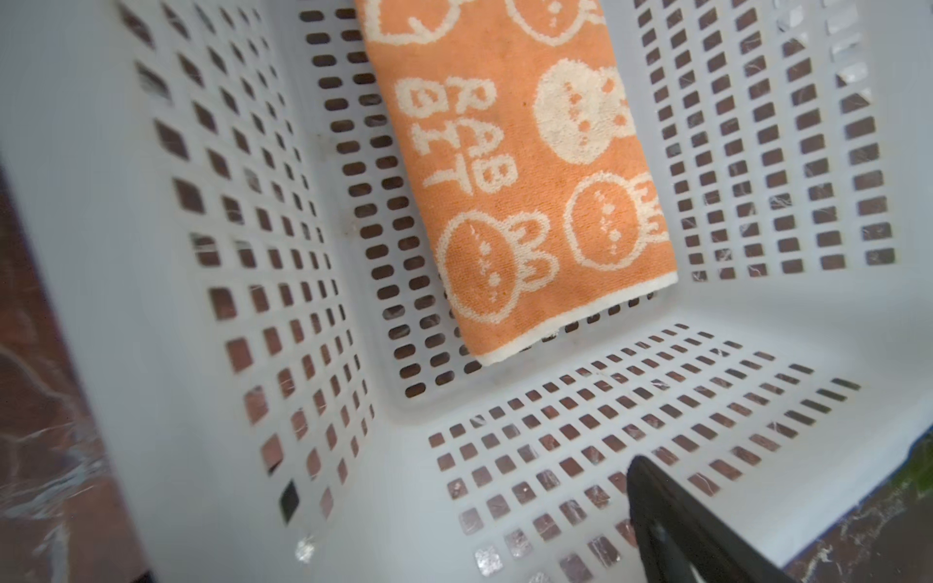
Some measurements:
Determine whether the white basket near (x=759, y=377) is within 6cm of the end-effector fingertips. Reply YES or NO. Answer: NO.
which way to nudge the arm for the orange towel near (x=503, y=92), left or right Answer: Right, as far as I can tell.
How far ahead of the fingertips, in the direction they point, is the orange towel? Answer: That'd be 12.0cm.
vertical distance from gripper axis to the orange towel (tool frame)? Answer: That's 9.7cm up, gripper frame.
